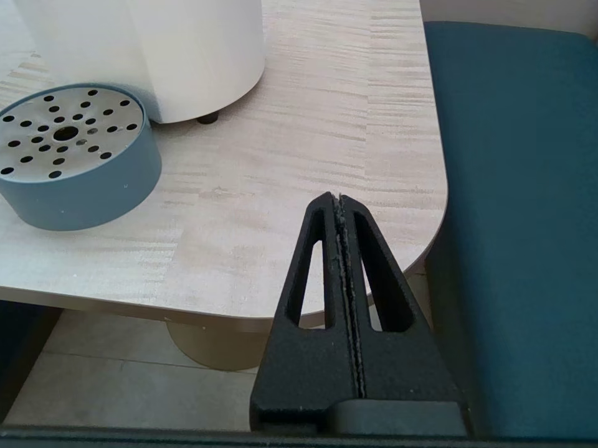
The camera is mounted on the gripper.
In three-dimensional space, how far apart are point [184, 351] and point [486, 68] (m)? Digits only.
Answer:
1.059
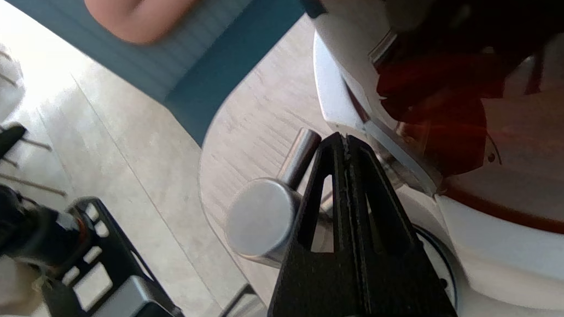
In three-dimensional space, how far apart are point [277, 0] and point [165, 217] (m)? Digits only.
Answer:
1.087
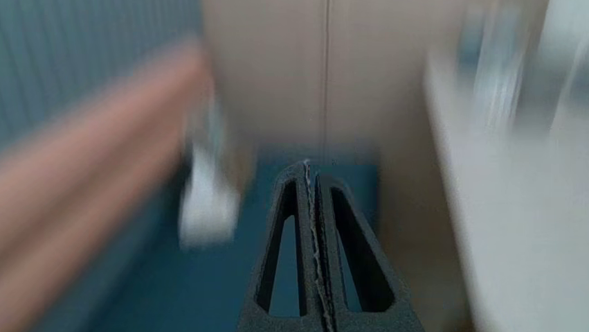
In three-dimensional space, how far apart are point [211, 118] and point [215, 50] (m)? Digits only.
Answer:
0.365
